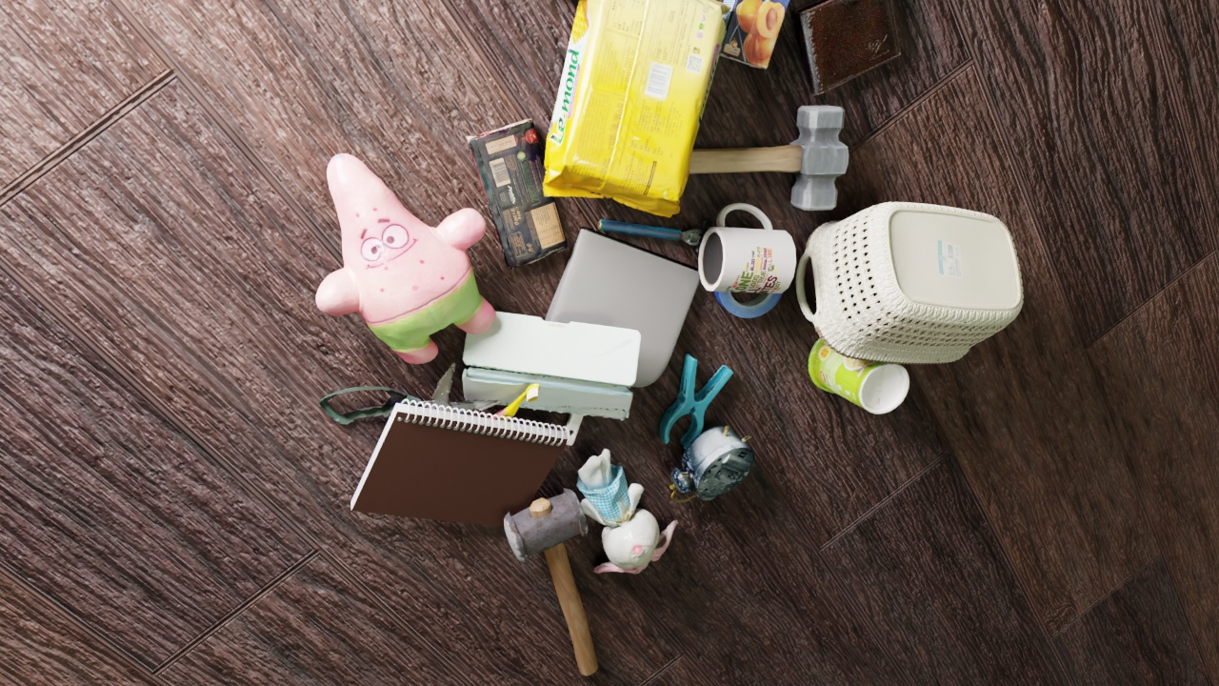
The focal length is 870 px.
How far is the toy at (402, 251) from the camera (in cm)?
91.2
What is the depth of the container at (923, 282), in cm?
105.2
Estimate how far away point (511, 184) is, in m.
0.952
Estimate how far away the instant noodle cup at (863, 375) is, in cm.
113.1
